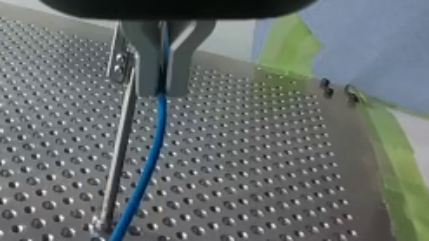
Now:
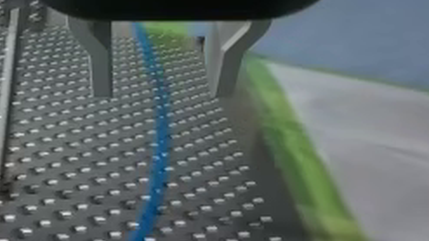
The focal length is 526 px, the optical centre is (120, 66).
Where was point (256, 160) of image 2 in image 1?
[368, 225]
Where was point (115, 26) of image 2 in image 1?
[233, 64]
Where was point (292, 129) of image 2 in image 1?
[416, 194]
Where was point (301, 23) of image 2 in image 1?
out of view
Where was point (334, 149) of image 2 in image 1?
out of view
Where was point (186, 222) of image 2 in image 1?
out of view
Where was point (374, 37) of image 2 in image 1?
out of view
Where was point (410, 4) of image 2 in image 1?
out of view
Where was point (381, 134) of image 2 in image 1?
out of view
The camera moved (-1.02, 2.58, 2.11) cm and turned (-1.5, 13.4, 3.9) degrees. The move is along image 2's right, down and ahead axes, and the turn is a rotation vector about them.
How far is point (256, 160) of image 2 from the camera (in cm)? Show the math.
In image 1: (368, 225)
Lens distortion: small
With the camera's turn undone = (368, 225) rotated by (1.5, -13.4, -3.9) degrees = (238, 187)
Shift in y = 187 - 160 = 27 px
Pixels from centre = 187 - 66 = 121 px
Depth = (focal length · move down - pixels from centre · move ahead) / shift = (526 · 2.58 - 121 · 2.11) / 27 = (1357.08 - 255.31) / 27 = 1101.77 / 27 = 40.8 cm
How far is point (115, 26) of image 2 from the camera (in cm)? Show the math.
In image 1: (233, 64)
Lens distortion: small
With the camera's turn undone = (233, 64) rotated by (1.5, -13.4, -3.9) degrees = (108, 47)
Shift in y = 47 - 26 = 21 px
Pixels from centre = 47 - 66 = -19 px
Depth = (focal length · move down - pixels from centre · move ahead) / shift = (526 · 2.58 - (-19) · 2.11) / 21 = (1357.08 - (-40.09)) / 21 = 1397.17 / 21 = 66.5 cm
